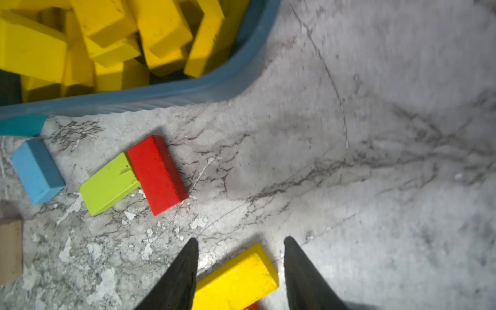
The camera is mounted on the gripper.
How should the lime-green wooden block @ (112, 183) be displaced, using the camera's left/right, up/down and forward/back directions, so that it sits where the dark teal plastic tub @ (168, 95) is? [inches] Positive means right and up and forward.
3.1, 2.2, -2.5
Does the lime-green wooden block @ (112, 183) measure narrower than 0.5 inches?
no
